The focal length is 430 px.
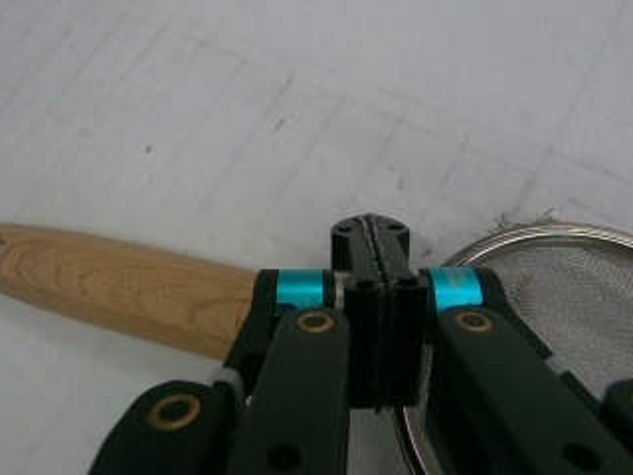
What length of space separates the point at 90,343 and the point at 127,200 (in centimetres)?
4.4

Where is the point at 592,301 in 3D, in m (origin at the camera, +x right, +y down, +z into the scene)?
(0.062, 0.014, 0.095)

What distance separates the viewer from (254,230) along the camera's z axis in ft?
0.400

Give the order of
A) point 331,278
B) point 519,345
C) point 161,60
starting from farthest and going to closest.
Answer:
point 161,60 > point 331,278 > point 519,345

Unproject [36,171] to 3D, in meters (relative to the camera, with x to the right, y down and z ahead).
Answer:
(-0.096, -0.023, 0.147)

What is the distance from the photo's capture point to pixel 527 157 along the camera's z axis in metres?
0.112

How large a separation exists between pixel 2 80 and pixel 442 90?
0.164 meters

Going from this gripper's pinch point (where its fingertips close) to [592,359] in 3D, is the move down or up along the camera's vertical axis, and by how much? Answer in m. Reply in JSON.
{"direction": "down", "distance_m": 0.019}

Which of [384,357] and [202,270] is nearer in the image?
[384,357]

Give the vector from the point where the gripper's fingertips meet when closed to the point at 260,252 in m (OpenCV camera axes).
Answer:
(-0.026, -0.002, 0.007)

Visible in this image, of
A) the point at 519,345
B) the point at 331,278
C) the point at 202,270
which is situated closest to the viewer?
the point at 519,345

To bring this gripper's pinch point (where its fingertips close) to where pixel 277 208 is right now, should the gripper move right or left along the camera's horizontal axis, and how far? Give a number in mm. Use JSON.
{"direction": "left", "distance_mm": 21}

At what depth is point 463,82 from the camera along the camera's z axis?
0.405 feet

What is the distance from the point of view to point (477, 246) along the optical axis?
0.307 ft

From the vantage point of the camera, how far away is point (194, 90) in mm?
144

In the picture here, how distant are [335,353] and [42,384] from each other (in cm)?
10.2

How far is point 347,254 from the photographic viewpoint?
91 millimetres

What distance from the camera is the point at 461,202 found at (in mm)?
112

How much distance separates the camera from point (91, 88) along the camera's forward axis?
155mm

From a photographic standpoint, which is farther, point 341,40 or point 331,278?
point 341,40

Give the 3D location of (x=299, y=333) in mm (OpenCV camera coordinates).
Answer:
(-3, 15, 66)

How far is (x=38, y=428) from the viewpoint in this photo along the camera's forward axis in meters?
0.116

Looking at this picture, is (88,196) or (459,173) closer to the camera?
(459,173)

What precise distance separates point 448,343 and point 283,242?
63 millimetres

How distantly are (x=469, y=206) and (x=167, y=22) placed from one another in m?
0.127

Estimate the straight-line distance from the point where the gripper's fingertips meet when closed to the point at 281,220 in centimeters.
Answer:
2.4
